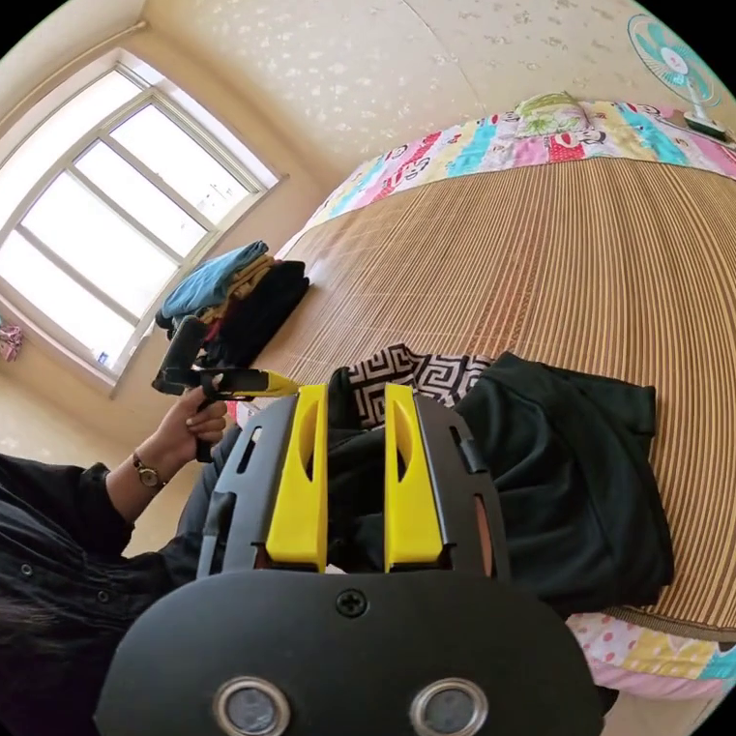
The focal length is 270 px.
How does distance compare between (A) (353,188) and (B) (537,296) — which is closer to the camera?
(B) (537,296)

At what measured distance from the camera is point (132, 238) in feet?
4.436

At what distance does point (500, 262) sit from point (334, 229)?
0.852m

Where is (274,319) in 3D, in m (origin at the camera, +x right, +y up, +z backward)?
(-0.294, 0.156, -0.817)

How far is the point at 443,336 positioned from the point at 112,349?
2126 mm

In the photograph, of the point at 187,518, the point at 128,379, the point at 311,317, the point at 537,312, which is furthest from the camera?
the point at 128,379

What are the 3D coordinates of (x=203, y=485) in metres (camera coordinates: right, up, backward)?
(-0.381, -0.265, -0.516)

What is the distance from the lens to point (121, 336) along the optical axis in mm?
1411

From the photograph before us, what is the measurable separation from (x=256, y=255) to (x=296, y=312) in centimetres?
26.1

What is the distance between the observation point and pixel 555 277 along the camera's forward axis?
354 mm

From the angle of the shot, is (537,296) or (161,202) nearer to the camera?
(537,296)

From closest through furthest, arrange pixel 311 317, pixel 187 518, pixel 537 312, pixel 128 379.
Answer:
pixel 537 312
pixel 187 518
pixel 311 317
pixel 128 379

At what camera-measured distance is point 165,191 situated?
1423 millimetres

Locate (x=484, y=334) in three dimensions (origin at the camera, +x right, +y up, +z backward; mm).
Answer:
(174, 53, -386)

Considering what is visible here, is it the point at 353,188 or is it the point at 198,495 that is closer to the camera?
the point at 198,495

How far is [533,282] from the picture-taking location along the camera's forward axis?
1.240ft

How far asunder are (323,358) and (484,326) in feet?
1.105

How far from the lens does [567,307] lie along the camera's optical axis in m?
0.321

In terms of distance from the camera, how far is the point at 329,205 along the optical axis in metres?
1.438

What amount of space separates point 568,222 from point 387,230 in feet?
1.681

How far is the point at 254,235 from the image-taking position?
1.775m

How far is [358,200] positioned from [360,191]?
0.543 ft

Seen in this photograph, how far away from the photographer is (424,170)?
37.02 inches
